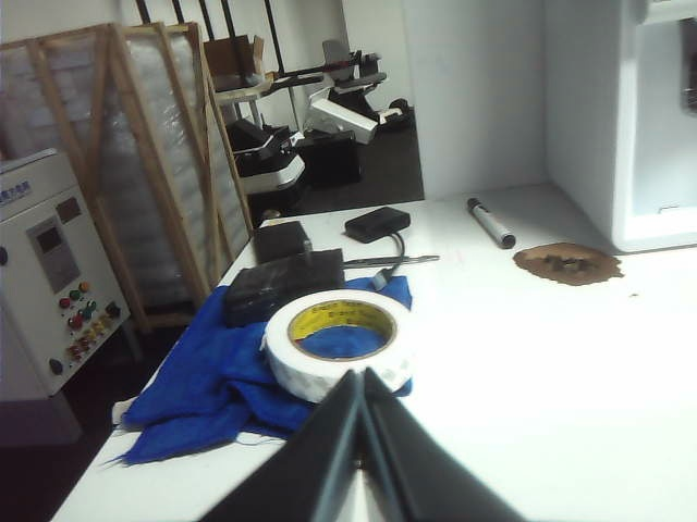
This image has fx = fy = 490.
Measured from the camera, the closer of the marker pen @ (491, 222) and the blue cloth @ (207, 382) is the blue cloth.
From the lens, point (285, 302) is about 41.6 cm away.
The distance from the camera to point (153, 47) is 187.9 cm.
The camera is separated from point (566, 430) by 30.1 cm.
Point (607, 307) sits 40.6 cm from the camera.
